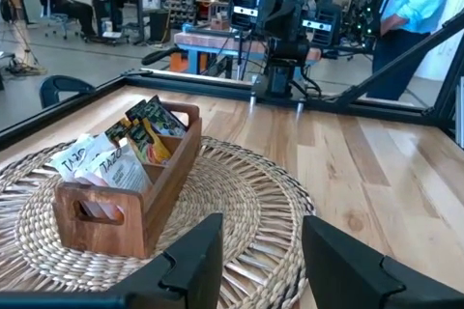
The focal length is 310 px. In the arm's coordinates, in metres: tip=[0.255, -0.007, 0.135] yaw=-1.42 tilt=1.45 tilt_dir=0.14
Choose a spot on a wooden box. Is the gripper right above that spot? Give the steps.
Wooden box: pixel (121, 238)
Going straight down, the gripper lands: below the picture
Gap right in the picture ≈ -0.104 m
Gap up in the picture ≈ 0.129 m
Picture right, in the arm's axes = (cos(yaw), sin(yaw)) = (cos(-1.42), sin(-1.42)) = (0.150, -0.989)
Picture up, in the arm's axes = (-sin(yaw), cos(yaw)) = (0.989, 0.150)
Move = gap right × picture right + gap up × picture up = -0.104 × (0.150, -0.989) + 0.129 × (0.989, 0.150) = (0.112, 0.122) m
Target = tip + move = (0.255, -0.007) + (0.112, 0.122) = (0.367, 0.115) m
Length of the move = √(0.112² + 0.122²) = 0.166 m
Lined up (within 0.02 m)? 0.166 ≥ 0.02, so no
